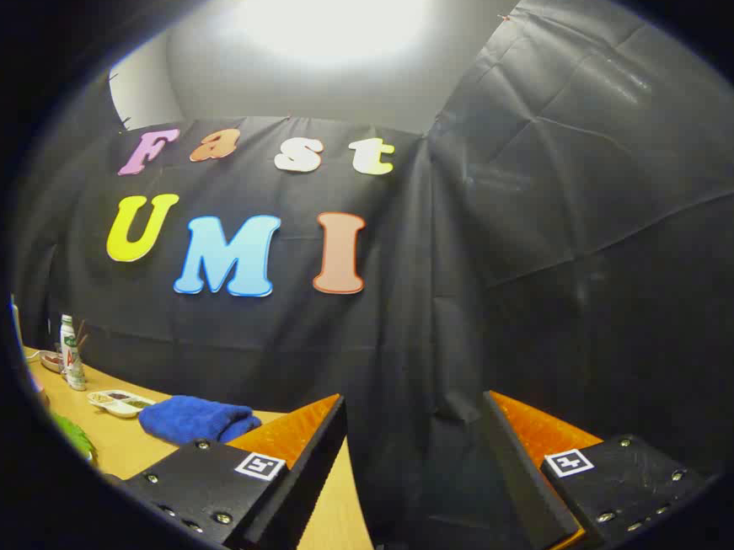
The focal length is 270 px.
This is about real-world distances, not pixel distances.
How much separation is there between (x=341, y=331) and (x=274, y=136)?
0.691 m

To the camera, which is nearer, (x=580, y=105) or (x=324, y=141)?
(x=580, y=105)

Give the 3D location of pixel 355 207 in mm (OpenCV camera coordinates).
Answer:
(-36, -204, 700)

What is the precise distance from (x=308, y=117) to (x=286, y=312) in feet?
2.151

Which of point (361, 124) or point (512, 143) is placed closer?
point (512, 143)

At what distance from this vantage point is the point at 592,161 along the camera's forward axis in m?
0.344

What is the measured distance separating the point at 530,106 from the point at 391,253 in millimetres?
570

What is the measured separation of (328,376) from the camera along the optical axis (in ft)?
1.996

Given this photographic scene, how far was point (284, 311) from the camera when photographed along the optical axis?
2.018 feet

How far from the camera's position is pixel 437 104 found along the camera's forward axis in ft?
1.833

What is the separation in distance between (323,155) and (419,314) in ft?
1.871

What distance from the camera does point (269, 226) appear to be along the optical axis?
25.56 inches

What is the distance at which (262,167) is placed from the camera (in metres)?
0.682

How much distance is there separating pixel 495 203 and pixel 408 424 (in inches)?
26.07

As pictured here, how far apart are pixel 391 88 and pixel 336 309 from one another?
0.677 metres

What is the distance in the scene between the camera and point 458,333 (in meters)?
0.601

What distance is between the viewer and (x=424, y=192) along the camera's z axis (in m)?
0.687

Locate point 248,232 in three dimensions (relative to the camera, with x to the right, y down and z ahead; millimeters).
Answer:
(-306, -124, 636)

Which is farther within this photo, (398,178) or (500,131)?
(398,178)

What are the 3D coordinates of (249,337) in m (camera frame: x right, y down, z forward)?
(-0.283, 0.162, 0.584)

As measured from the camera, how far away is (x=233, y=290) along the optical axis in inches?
23.51
